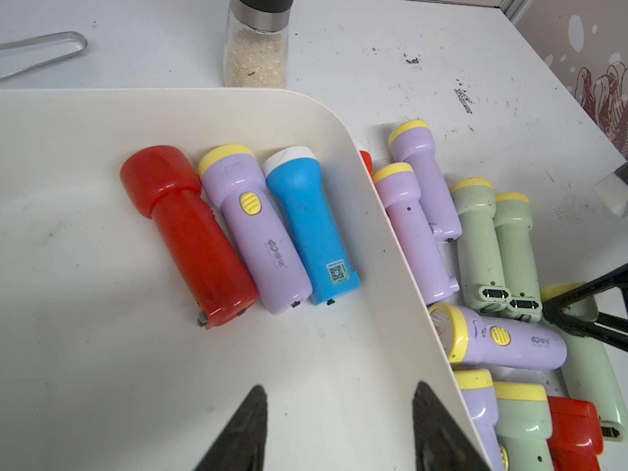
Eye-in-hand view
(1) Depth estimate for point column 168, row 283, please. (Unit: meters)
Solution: 0.222 meters or so.
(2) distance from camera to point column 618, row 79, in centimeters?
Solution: Approximately 49.3 centimeters.
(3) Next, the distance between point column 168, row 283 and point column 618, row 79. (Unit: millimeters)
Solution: It comes to 782 millimeters.
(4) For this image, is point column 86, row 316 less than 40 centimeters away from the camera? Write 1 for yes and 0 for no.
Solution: 1
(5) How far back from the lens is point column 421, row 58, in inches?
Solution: It's about 17.0 inches away.
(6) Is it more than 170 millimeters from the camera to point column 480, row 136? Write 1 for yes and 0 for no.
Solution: 1
